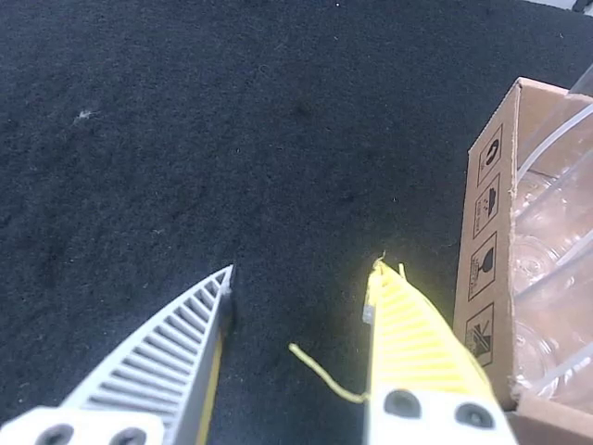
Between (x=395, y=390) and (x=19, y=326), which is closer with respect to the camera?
(x=395, y=390)

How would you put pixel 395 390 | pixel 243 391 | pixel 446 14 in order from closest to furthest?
pixel 395 390, pixel 243 391, pixel 446 14

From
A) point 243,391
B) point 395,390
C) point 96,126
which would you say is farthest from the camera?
point 96,126

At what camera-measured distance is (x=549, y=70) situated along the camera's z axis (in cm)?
29.4

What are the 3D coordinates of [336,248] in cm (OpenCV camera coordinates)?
(2.5, 1.5, 20.2)

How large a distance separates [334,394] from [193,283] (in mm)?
74

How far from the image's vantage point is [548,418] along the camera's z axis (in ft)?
0.379

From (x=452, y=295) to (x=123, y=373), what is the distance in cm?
15.8

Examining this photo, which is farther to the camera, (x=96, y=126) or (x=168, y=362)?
(x=96, y=126)

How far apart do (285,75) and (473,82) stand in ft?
0.408

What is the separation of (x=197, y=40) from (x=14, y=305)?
18.8cm

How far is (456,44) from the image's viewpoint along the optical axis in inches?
11.85

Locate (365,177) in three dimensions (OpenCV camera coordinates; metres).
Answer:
(0.043, -0.021, 0.227)

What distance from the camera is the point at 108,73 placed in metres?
0.246

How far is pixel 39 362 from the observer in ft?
0.532

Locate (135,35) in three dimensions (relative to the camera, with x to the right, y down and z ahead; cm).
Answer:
(-9.4, -11.4, 26.6)

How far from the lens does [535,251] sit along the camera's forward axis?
0.652 ft

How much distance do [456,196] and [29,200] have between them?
0.213 metres

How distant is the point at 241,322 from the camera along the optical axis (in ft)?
0.586

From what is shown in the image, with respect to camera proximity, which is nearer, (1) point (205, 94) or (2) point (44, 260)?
(2) point (44, 260)

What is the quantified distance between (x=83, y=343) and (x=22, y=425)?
0.114 m

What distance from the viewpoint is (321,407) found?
0.540 feet

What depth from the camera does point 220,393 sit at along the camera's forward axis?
163mm
